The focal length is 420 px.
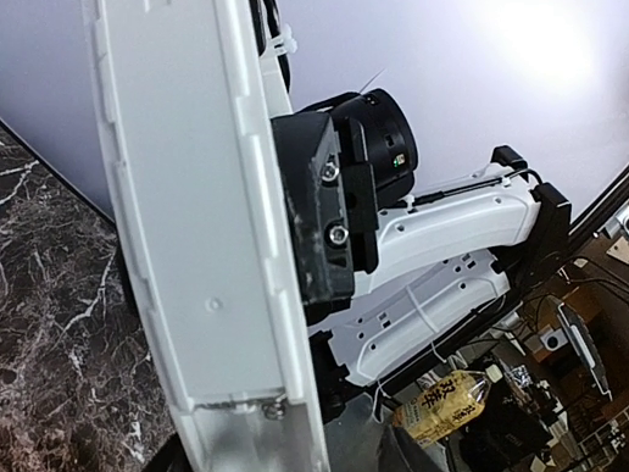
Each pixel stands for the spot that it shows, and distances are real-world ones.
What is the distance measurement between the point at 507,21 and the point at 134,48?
0.601 meters

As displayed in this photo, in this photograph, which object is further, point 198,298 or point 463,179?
point 463,179

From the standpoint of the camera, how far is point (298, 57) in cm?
52.6

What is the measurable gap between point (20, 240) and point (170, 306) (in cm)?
44.0

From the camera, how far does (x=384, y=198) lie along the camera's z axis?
10.12 inches

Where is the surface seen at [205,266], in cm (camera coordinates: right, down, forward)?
(-1.8, 0.5, 6.7)

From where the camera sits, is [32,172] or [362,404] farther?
[362,404]

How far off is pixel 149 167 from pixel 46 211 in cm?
49.3

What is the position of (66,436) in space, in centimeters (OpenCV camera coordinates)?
(-21.1, 17.6, 28.9)

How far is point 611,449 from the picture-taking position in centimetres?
301.6

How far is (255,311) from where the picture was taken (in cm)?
6.9

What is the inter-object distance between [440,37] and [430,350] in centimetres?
51.9

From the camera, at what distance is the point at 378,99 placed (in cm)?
23.2

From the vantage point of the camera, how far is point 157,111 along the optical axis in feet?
0.202

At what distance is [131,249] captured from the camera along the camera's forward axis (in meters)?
0.067

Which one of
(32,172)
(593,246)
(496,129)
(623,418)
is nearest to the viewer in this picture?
(32,172)

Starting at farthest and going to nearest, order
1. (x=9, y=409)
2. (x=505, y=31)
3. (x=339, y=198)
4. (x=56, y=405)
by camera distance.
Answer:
(x=505, y=31), (x=56, y=405), (x=9, y=409), (x=339, y=198)

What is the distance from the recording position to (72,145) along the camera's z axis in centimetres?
54.8

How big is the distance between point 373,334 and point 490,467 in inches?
127.06

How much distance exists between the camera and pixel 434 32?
20.06 inches

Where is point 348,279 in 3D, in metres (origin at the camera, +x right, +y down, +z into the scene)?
(0.011, 0.015, 0.139)

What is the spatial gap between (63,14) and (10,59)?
0.123 m

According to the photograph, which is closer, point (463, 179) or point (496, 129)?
point (463, 179)
